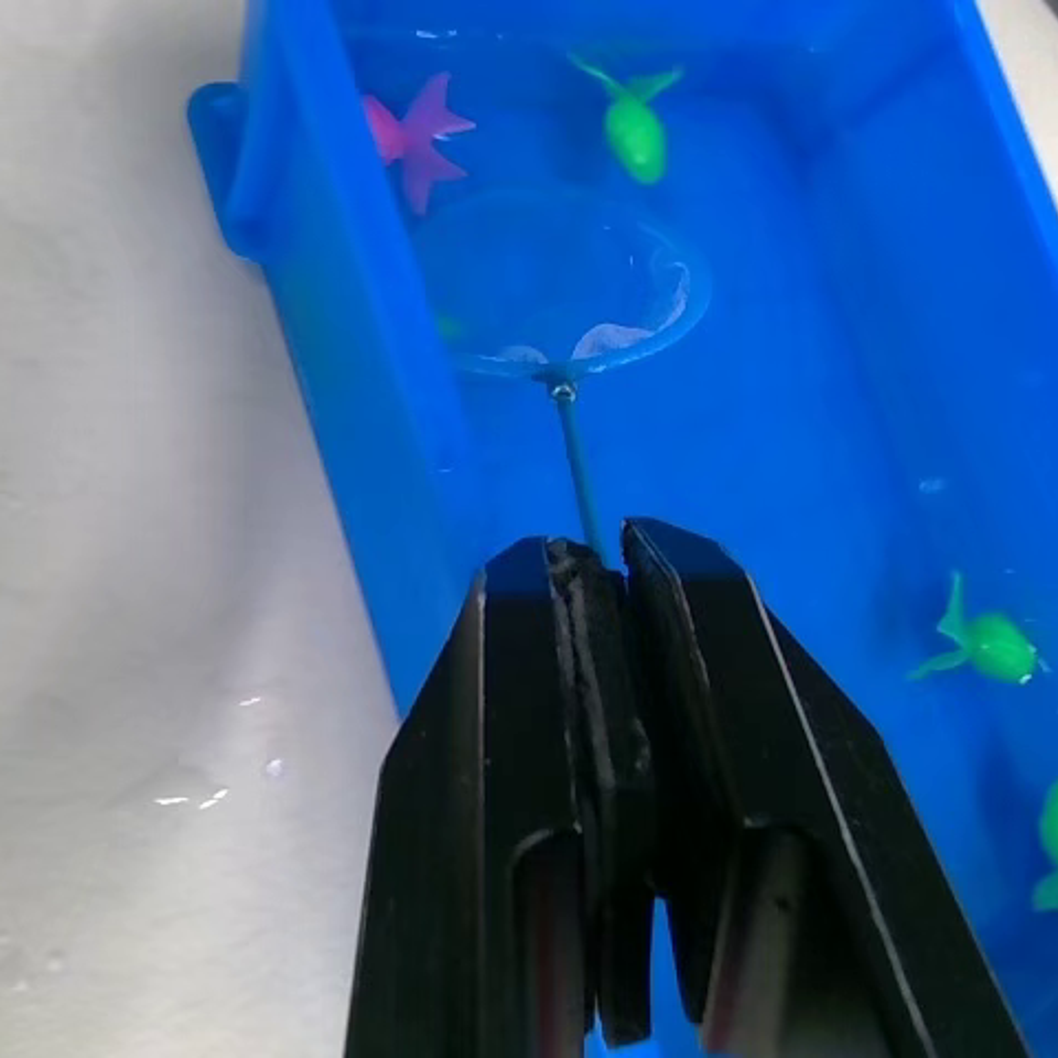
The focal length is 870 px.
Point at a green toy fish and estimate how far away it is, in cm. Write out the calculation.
Pixel: (988, 640)
Edge pixels: (937, 627), (1043, 672)
Apparent size = sqrt((1043 - 937)^2 + (672 - 627)^2) = 115 px
Real size: about 3.3 cm
Depth = focal length * real size / apparent size = 870 * 3.3 / 115 = 25.0 cm
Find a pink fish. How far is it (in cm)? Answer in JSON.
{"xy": [406, 137], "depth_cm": 20.3}
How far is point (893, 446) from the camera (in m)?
0.259
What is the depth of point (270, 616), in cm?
17.4
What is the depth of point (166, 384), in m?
0.178
